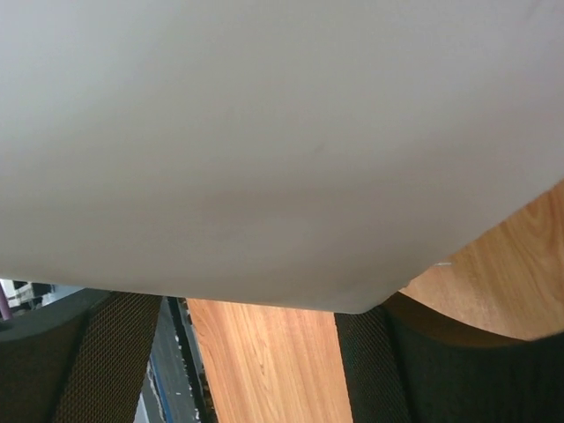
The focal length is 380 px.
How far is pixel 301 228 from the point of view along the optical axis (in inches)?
2.74

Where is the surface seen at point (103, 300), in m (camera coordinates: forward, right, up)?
(0.091, -0.044, -0.022)

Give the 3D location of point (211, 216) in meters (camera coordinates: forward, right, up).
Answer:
(0.065, -0.012, -0.001)

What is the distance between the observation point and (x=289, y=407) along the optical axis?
0.775ft

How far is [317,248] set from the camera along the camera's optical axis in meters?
0.074

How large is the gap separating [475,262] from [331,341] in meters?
0.089

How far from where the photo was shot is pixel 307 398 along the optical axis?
223 mm

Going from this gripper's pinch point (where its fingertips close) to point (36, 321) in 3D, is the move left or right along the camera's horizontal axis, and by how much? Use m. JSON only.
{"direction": "left", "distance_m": 0.037}

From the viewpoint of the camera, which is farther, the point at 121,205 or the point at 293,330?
the point at 293,330

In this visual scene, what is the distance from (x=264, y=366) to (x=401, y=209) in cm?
20.7

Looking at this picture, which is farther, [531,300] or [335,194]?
[531,300]

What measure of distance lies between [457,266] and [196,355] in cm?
25.1

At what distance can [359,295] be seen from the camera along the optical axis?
8.9 cm

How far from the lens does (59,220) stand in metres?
0.061

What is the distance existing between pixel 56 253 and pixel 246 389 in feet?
0.774

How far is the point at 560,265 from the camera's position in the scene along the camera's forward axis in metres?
0.125

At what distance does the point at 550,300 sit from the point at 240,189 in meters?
0.121

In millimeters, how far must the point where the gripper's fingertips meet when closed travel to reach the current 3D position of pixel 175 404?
282

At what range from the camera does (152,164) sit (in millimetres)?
57

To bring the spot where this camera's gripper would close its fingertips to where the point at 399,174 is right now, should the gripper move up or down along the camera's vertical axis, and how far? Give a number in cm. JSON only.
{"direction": "up", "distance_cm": 2.5}

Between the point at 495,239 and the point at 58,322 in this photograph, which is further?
the point at 495,239

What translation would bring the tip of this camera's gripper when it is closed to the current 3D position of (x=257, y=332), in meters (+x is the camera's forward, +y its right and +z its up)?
(0.099, -0.002, -0.060)

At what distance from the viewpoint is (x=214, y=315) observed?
0.282 m

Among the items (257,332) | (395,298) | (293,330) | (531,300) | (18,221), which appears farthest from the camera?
(257,332)

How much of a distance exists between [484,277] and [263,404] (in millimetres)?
178

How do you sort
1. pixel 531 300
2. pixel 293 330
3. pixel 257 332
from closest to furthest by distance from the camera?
pixel 531 300, pixel 293 330, pixel 257 332

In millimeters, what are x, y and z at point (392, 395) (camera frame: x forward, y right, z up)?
(79, 23, -38)
